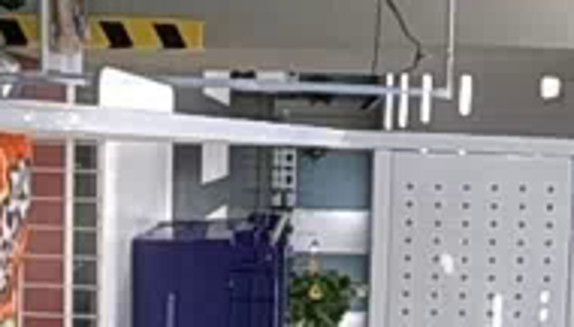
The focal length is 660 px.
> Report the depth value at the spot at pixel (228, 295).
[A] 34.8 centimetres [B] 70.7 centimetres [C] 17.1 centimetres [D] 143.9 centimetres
D
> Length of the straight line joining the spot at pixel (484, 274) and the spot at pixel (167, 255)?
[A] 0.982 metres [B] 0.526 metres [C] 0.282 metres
A
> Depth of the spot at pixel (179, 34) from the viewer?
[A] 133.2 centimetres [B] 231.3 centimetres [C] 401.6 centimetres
B
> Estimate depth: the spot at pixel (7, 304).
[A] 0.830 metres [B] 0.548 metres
B
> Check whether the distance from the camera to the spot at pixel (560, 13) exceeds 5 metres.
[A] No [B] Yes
A
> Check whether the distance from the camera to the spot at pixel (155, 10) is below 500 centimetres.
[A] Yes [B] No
A
